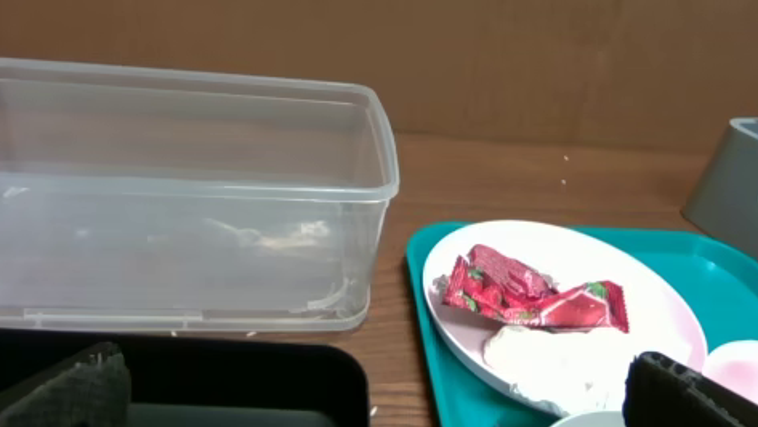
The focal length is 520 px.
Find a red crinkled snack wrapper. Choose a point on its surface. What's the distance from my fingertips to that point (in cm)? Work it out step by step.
Where the fingertips would meet: pixel (374, 372), depth: about 9.5 cm
Red crinkled snack wrapper: pixel (491, 291), depth: about 32.2 cm
Forward = object depth - fingertip depth = 32.2 - 9.5 = 22.7 cm
Right of the fingertips: about 6.9 cm
Down from the fingertips: about 3.0 cm
Straight-line distance = sqrt(forward^2 + right^2 + down^2) = sqrt(22.7^2 + 6.9^2 + 3.0^2) = 23.9 cm
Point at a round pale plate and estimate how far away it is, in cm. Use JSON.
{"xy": [568, 256], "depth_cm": 41.7}
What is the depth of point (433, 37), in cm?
58.0
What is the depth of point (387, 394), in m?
0.30
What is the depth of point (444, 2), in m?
0.56
